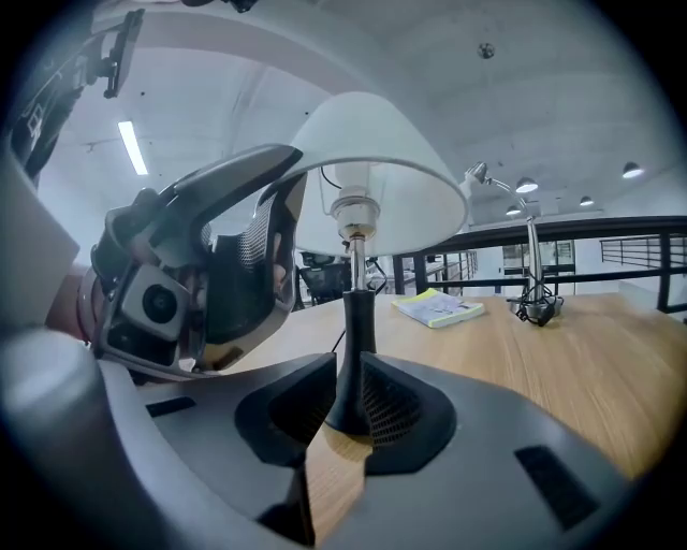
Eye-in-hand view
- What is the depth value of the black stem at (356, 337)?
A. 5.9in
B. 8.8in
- A. 5.9in
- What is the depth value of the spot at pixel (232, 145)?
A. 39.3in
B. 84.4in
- B. 84.4in
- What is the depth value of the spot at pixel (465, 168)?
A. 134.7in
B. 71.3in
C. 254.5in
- A. 134.7in
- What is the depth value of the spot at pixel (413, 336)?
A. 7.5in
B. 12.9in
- B. 12.9in
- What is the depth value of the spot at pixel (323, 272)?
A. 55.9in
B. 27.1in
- A. 55.9in
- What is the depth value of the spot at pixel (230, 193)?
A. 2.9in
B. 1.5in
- A. 2.9in
